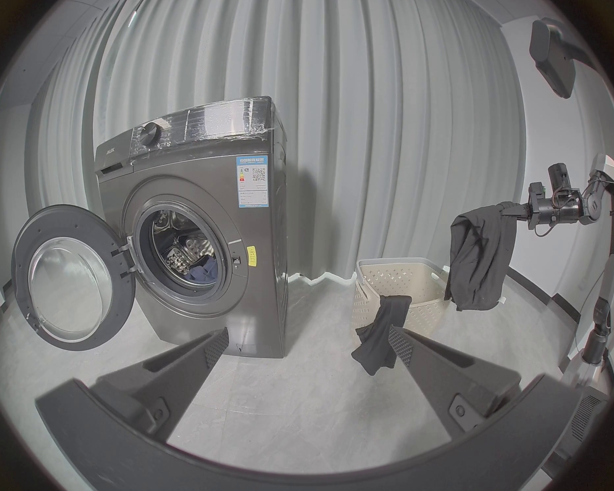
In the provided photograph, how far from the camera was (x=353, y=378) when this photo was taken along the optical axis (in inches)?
21.29

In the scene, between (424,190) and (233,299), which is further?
(424,190)

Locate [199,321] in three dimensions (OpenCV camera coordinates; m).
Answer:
(-0.378, 0.267, 0.507)

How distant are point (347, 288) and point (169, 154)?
108.7 centimetres

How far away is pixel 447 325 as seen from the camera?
0.72 metres

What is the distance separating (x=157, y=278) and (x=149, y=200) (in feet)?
0.85

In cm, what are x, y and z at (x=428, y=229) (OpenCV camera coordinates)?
(84.0, -10.7, 103.4)

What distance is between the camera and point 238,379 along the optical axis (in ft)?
1.70

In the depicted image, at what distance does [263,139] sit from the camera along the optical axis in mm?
301

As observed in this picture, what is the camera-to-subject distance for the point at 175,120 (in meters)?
0.27

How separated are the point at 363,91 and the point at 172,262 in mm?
1253

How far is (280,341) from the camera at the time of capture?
55.5 cm

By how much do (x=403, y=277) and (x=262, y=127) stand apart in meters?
0.80

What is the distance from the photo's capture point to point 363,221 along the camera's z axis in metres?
1.05

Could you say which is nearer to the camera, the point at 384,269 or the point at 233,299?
the point at 233,299

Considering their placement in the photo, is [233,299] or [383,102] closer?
[233,299]

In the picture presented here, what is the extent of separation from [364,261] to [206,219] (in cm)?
58.1

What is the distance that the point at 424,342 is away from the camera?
70 mm

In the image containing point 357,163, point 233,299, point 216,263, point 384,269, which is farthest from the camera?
point 357,163

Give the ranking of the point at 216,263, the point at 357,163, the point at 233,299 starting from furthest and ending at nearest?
the point at 357,163 → the point at 216,263 → the point at 233,299

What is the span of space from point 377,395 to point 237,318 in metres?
0.57

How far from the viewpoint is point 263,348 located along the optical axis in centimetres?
56.8

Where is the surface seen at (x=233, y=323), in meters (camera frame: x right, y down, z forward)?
(-0.243, 0.261, 0.510)
